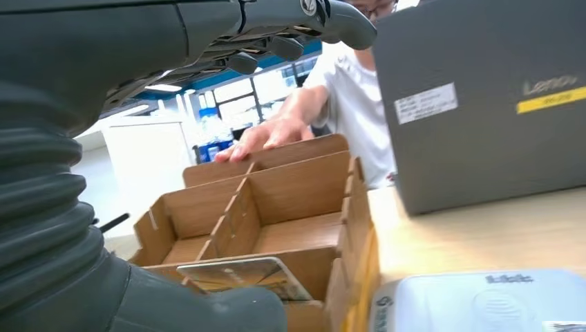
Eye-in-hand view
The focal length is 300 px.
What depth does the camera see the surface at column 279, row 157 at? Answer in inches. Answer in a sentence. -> The estimated depth of the surface at column 279, row 157 from the camera is 11.7 inches.
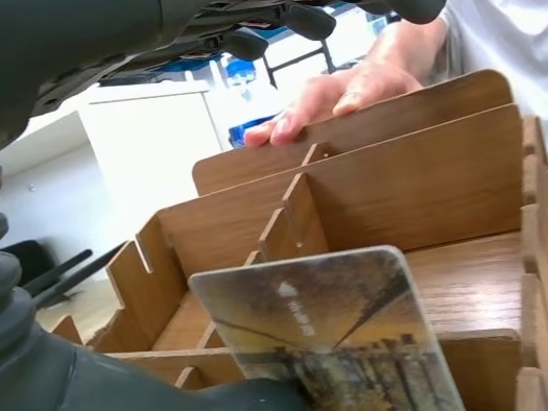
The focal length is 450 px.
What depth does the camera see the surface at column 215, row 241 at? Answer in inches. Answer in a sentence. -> The estimated depth of the surface at column 215, row 241 from the camera is 10.2 inches.
